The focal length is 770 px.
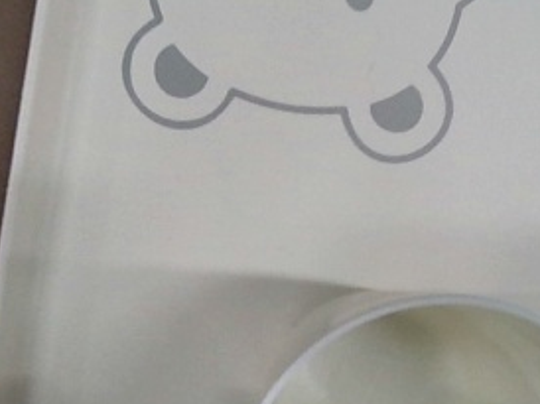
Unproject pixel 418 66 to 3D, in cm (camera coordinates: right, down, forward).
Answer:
(4.3, -3.9, 21.8)

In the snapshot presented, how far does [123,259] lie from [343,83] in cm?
7.9

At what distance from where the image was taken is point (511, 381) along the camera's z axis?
8.04 inches

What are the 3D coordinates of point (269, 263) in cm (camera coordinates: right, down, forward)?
(0.0, 1.7, 21.7)

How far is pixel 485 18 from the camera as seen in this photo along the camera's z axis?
21.8 centimetres

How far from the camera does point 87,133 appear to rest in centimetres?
21.4

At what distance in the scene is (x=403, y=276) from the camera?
0.717 ft

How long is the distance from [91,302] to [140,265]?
17 mm

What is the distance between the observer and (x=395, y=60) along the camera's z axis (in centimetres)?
21.8

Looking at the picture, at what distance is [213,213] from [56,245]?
0.145 feet

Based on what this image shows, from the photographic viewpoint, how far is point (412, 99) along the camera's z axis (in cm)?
21.8

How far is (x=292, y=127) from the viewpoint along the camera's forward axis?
0.712ft

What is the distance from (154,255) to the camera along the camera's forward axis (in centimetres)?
21.6

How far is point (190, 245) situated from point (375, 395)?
67mm

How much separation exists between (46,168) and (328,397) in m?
0.101

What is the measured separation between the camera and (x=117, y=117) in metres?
0.215

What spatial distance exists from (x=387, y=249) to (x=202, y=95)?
0.068 metres

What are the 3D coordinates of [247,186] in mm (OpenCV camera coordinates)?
(-6, -4, 217)
